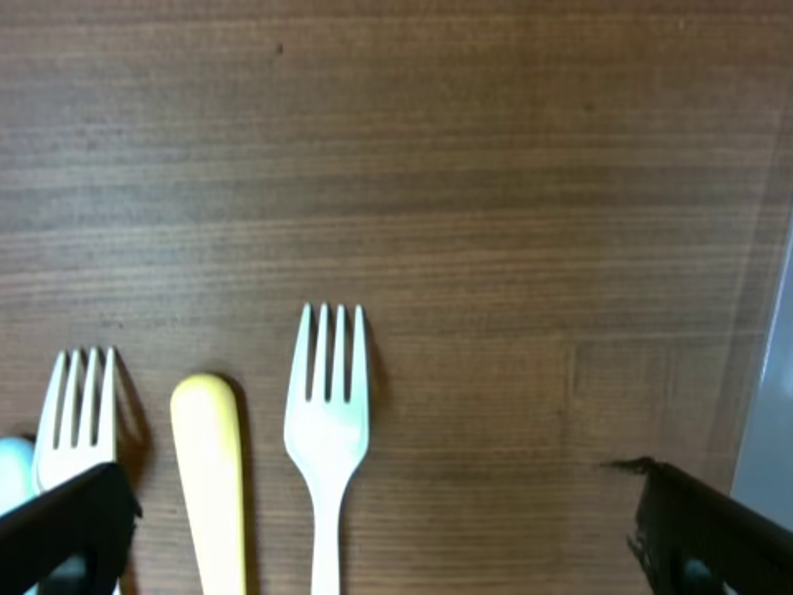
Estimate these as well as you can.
Relative to the end effector, the yellow spoon at <202, 397> falls on the left.
Along the gripper's pointing direction, the thin white plastic utensil at <327, 422> lies ahead of the fingertips by 7 centimetres.
The axial distance from the jaws to the yellow spoon at <202, 397> is 8 centimetres.
